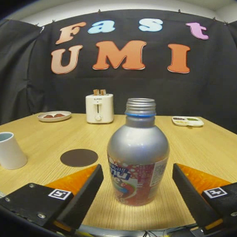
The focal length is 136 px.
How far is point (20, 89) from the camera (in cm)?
75.6
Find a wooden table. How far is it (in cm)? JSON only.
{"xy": [217, 152], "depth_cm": 35.6}
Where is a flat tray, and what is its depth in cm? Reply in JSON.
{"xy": [187, 121], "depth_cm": 68.4}
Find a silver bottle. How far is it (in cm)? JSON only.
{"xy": [138, 156], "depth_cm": 13.4}
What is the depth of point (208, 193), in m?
0.072
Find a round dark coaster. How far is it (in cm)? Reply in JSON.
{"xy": [78, 157], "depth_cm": 31.5}
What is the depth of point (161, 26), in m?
0.706
